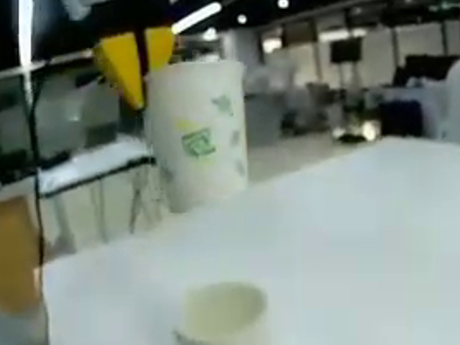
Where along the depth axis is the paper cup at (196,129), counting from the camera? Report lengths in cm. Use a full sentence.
The paper cup at (196,129) sits 20.1cm from the camera.
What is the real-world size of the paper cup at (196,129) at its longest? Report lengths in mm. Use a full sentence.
At full length, the paper cup at (196,129) measures close to 85mm.
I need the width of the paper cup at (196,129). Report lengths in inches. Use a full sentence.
To grasp the paper cup at (196,129), the gripper must open about 2.3in.
